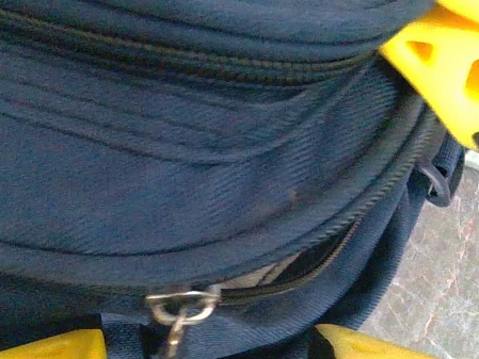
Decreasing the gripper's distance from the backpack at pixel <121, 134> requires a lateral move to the left.
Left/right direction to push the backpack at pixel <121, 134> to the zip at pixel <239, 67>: right.
